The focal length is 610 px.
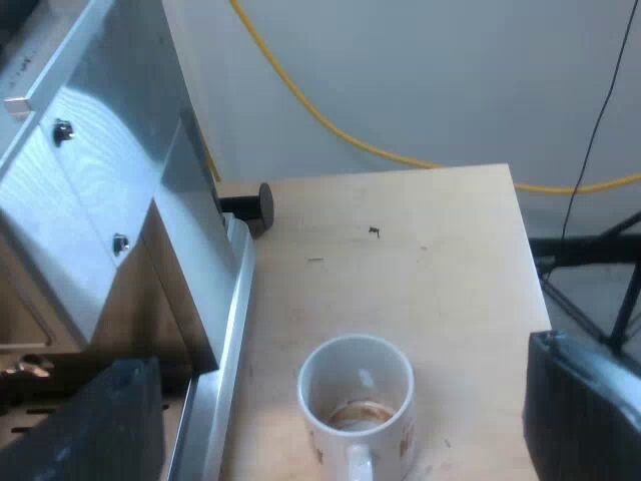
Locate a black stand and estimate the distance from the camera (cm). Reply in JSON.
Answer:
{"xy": [592, 252], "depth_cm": 145.1}

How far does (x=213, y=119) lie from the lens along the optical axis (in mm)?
1228

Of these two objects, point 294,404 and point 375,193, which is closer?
point 294,404

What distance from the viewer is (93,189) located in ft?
1.03

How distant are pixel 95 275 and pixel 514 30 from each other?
956 mm

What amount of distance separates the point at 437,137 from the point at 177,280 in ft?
2.95

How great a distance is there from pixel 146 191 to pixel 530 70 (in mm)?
925

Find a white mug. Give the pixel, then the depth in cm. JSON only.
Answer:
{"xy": [356, 401], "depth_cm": 48.4}

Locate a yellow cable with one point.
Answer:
[328, 123]

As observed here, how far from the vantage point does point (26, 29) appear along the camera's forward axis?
1.020ft

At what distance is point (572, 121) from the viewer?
1.19 metres

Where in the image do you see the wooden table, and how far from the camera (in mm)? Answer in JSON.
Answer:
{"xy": [421, 261], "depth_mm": 620}

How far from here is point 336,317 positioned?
0.58m

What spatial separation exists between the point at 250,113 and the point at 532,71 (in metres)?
0.54

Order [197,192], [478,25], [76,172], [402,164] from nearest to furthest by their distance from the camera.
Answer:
[76,172], [197,192], [478,25], [402,164]

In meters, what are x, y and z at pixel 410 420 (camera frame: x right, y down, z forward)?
(0.056, 0.117, 0.424)

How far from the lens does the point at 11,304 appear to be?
0.896ft

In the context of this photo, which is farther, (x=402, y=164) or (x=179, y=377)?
(x=402, y=164)

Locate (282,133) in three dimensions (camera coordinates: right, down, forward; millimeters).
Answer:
(-95, -241, 1249)

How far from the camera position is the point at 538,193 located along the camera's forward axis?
1.33 metres

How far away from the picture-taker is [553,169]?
1277 mm
